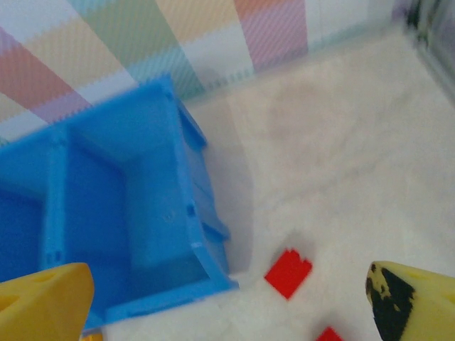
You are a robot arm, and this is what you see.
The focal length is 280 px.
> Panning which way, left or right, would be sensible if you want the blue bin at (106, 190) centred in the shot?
left
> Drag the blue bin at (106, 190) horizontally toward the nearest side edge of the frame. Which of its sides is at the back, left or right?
right
